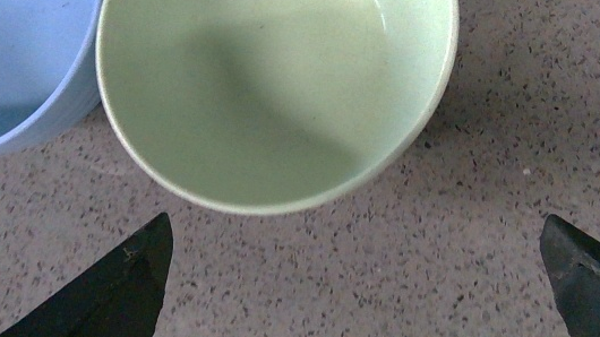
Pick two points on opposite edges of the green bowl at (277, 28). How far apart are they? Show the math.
Actual size ≈ 13.1 cm
Edges: (97, 35), (456, 35)
Size in pixels = 456 - 97 = 359 px
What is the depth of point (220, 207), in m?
0.152
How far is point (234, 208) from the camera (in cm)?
15.1
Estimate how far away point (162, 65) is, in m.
0.194
